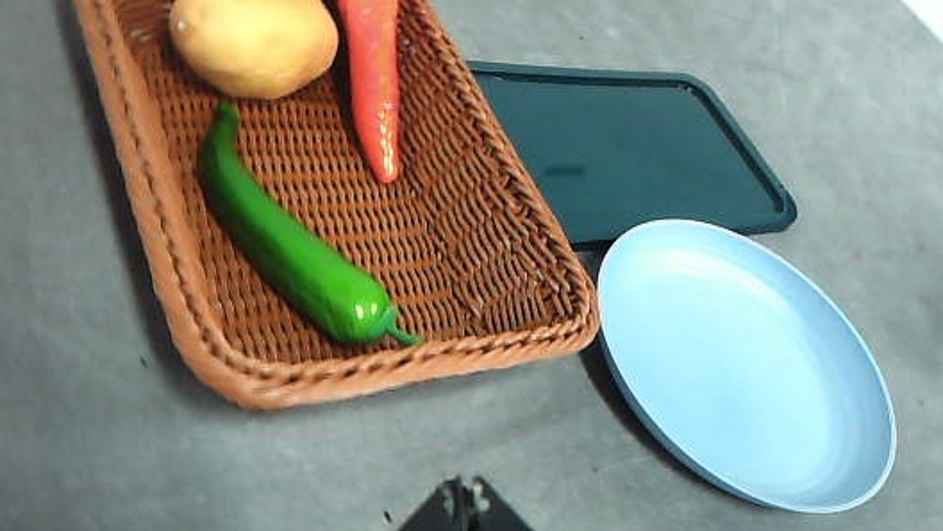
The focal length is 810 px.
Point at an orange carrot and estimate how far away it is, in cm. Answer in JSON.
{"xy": [372, 42], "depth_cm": 44.5}
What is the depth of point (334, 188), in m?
0.438
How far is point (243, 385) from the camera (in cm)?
29.1
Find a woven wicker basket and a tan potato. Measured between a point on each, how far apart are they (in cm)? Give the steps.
Woven wicker basket: pixel (186, 286), depth ≈ 30.4 cm
Tan potato: pixel (252, 31), depth ≈ 39.9 cm
Gap across the image ≈ 13.2 cm
Depth gap = 39.9 − 30.4 = 9.5 cm
Distance = √(gap across the image² + depth gap²) = √(13.2² + 9.5²) = 16.3 cm
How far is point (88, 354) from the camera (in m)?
0.342
